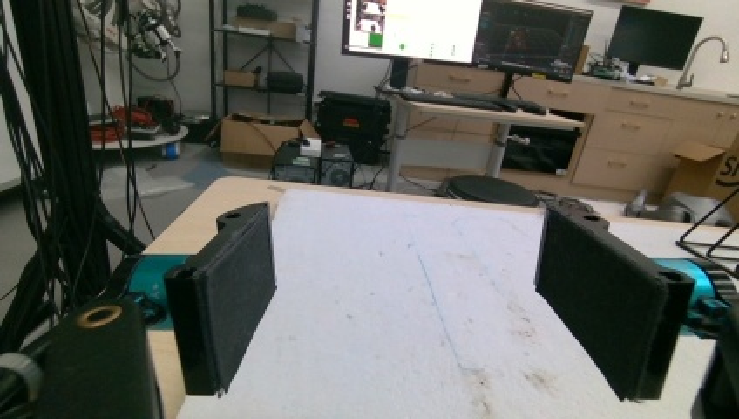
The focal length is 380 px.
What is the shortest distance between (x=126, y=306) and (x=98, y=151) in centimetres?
269.1

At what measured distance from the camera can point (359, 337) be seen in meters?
0.22

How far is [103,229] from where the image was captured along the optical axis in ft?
3.46

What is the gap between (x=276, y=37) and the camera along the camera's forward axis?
285.5 centimetres

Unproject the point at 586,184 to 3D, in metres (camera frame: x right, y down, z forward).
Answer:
(1.647, -0.189, 2.864)

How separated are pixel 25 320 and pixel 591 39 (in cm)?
362.0

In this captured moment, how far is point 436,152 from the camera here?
6.651 ft

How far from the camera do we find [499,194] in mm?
1268

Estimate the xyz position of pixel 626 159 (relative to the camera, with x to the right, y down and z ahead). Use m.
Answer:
(1.905, -0.366, 2.788)

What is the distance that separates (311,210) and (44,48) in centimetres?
91.2

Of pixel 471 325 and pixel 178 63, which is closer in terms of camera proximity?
pixel 471 325

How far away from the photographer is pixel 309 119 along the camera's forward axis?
9.886 ft

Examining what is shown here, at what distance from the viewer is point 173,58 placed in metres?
2.83

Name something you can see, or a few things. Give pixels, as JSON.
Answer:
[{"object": "wire rack", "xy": [710, 236]}]

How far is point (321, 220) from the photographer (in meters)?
0.37

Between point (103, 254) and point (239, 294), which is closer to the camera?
point (239, 294)

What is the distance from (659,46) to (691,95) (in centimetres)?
50.3

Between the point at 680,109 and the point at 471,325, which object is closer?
the point at 471,325
